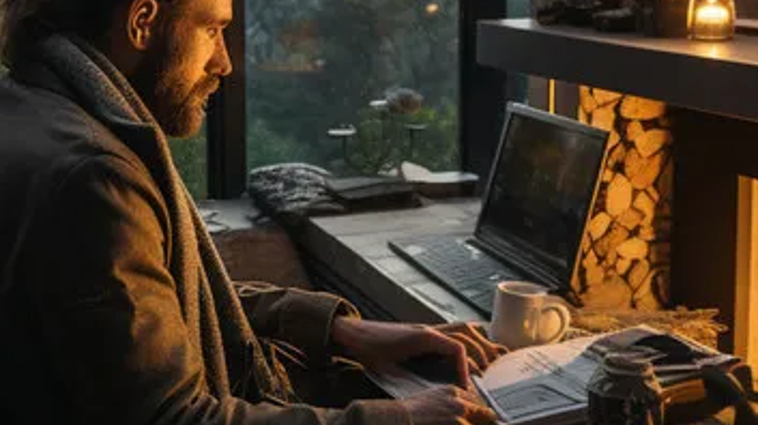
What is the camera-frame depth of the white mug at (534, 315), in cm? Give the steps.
Edge pixels: (490, 315), (570, 315)
Physical size parallel to the image plane ≈ 12.2 cm
Size in pixels = 570 - 490 = 80 px
Focal length ≈ 1320 px
Depth = focal length × physical size / size in pixels = 1320 × 12.2 / 80 = 201.3 cm
